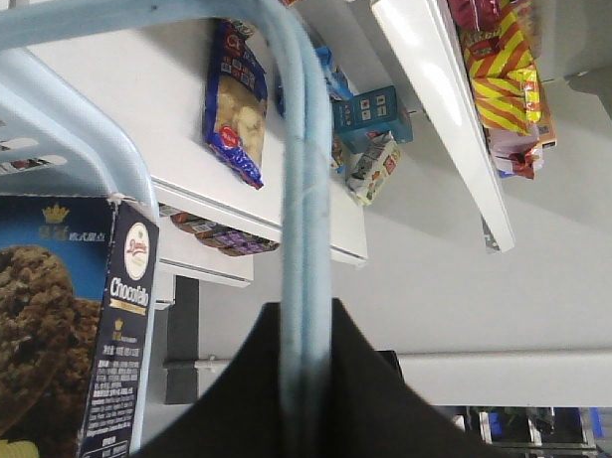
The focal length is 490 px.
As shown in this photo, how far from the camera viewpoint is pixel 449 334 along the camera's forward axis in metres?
1.158

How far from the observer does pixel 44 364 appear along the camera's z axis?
0.202 meters

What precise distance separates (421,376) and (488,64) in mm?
856

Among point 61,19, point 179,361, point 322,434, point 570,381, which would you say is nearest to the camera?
point 322,434

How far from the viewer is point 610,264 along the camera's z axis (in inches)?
42.06

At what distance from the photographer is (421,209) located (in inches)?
49.28

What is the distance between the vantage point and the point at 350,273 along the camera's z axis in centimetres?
128.3

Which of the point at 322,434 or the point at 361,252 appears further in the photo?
the point at 361,252

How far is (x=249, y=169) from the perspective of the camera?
2.131ft

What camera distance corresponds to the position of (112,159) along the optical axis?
207mm

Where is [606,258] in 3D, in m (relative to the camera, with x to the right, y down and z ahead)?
(0.645, 0.063, 1.075)

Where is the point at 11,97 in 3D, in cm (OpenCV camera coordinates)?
(-10.2, -4.6, 16.8)

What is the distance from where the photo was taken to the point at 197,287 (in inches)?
56.93

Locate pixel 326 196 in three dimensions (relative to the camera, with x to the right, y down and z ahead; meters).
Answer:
(0.004, -0.006, 0.096)

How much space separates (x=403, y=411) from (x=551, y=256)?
1176mm

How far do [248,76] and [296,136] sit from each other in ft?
2.010

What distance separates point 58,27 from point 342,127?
0.981 m

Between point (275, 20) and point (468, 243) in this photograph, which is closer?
point (275, 20)

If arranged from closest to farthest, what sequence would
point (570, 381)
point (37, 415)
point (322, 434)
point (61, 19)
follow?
point (322, 434) → point (61, 19) → point (37, 415) → point (570, 381)

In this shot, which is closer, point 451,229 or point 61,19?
point 61,19

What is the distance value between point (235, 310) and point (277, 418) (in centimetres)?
136.7

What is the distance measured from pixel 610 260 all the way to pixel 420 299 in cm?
41.0

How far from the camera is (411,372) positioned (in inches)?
46.18
